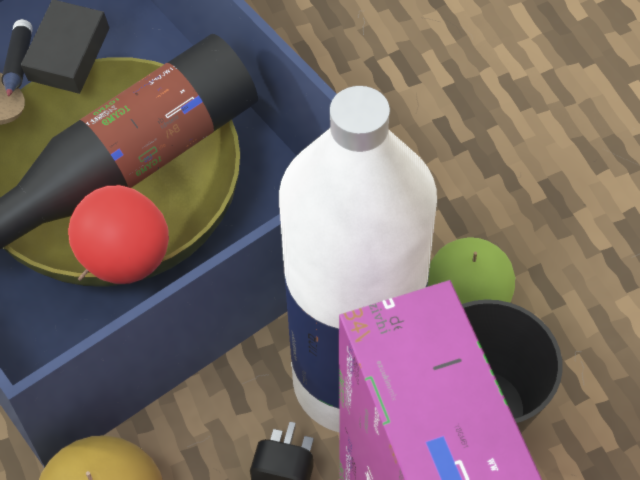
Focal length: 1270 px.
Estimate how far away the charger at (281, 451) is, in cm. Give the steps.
True span ≈ 3.6 cm
Opposite edges: (256, 451), (310, 451)
Span in the image = 310 − 256 = 54 px
Depth = focal length × true span ÷ span in the image = 1270 × 3.6 ÷ 54 = 84.7 cm
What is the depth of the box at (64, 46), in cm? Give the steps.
True span ≈ 6.6 cm
Opposite edges: (47, 85), (82, 7)
Span in the image = √((82 − 47)² + (85 − 7)²) = 85 px
Depth = focal length × true span ÷ span in the image = 1270 × 6.6 ÷ 85 = 98.6 cm
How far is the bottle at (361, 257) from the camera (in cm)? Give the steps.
True span ≈ 8.4 cm
Opposite edges: (284, 263), (430, 252)
Span in the image = √((430 − 284)² + (263 − 252)²) = 146 px
Depth = focal length × true span ÷ span in the image = 1270 × 8.4 ÷ 146 = 73.1 cm
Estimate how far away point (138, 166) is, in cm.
88.9
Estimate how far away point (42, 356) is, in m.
0.916
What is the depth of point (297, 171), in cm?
69.4
